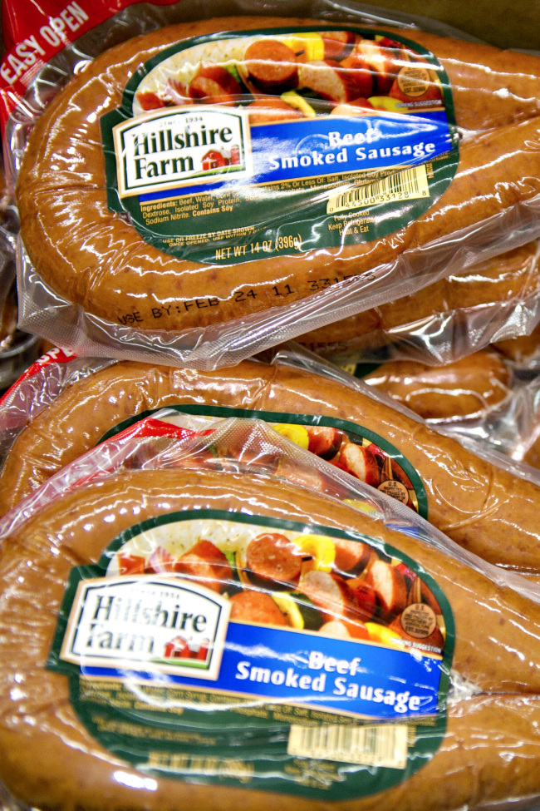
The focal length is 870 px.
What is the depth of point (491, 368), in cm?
41.9
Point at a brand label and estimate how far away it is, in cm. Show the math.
Pixel: (257, 653)
Edges: (57, 626), (446, 683)
Size in the image = √((446 − 57)² + (683 − 626)²) = 393 px
Actual size ≈ 12.9 cm
Distance from the camera = focal length × actual size / size in the image = 870 × 12.9 / 393 = 28.6 cm
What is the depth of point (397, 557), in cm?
30.4
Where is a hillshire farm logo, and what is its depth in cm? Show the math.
Pixel: (148, 626)
Edges: (68, 621), (226, 631)
Size in the image = √((226 − 68)² + (631 − 621)²) = 158 px
Actual size ≈ 5.2 cm
Distance from the camera = focal length × actual size / size in the image = 870 × 5.2 / 158 = 28.6 cm
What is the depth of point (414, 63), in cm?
35.6
